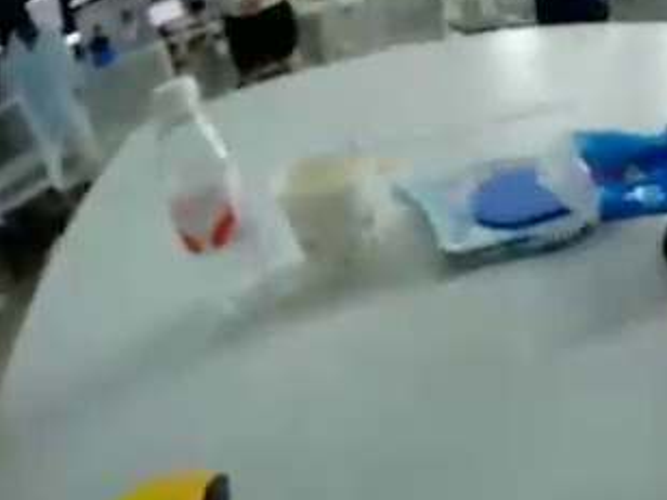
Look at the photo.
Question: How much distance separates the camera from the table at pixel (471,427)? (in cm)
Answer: 22.0cm

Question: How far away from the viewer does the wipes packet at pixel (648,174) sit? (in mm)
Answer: 246mm

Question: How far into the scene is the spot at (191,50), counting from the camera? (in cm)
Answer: 289.4cm

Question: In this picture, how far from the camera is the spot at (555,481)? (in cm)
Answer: 18.0cm

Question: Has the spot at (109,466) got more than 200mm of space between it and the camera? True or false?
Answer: true

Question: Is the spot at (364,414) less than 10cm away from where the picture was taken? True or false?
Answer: false

